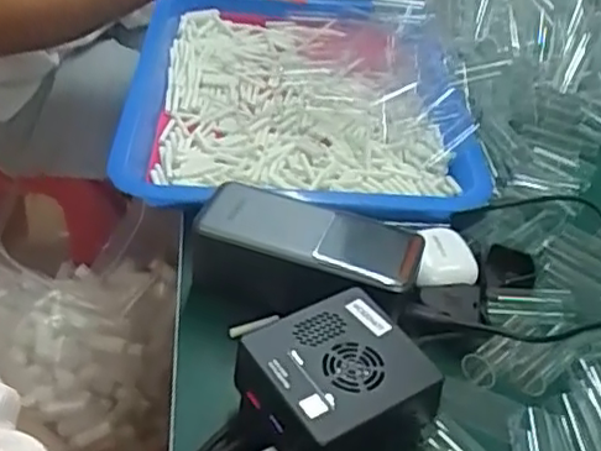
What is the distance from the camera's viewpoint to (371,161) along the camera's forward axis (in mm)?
542

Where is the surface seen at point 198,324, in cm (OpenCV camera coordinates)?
(-6.2, 6.0, 44.8)

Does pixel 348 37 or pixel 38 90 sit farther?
pixel 38 90

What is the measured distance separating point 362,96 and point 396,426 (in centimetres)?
31.7

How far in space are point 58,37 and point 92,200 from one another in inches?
10.47

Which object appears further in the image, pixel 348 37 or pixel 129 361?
pixel 129 361

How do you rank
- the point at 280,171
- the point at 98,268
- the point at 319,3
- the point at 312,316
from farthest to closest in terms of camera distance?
the point at 98,268
the point at 319,3
the point at 280,171
the point at 312,316

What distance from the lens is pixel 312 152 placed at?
0.537m

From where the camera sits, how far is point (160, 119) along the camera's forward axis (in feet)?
1.878

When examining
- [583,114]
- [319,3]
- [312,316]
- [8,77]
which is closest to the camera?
[312,316]

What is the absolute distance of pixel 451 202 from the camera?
0.498 m

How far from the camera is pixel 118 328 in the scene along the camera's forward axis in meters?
0.846

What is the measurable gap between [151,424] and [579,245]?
56.8 centimetres

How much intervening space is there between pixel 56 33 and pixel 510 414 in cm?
59.7

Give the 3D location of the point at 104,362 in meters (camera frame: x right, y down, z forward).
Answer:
(-0.223, 0.156, 0.845)

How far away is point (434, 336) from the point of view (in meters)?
0.414

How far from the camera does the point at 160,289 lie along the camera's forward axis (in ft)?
3.308

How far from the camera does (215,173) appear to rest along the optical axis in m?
0.518

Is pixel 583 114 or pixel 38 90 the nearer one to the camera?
pixel 583 114

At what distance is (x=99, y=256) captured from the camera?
98.6 centimetres

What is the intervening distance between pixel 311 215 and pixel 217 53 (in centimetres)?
27.0

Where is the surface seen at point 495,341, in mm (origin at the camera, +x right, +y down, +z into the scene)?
(109, 65, 415)

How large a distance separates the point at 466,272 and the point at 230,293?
14.7cm
